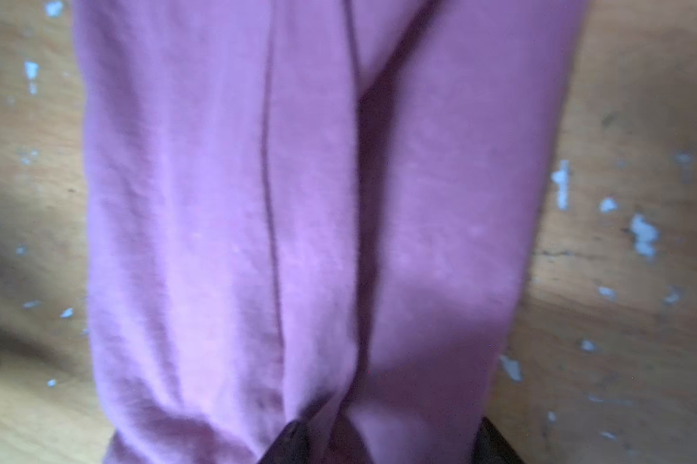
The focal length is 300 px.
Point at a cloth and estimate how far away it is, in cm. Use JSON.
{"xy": [318, 144], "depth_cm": 7.8}
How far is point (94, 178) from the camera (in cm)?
10.3
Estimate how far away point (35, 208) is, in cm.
13.1
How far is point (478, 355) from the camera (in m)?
0.089
